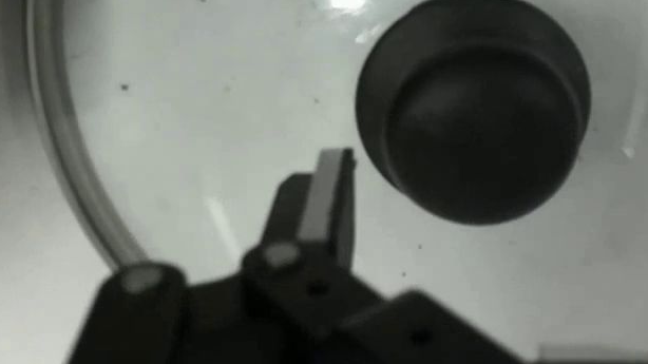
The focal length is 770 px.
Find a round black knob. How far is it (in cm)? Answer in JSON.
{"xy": [474, 79], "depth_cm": 19.4}
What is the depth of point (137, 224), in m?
0.250
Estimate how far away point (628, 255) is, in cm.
25.2
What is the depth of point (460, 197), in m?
0.202
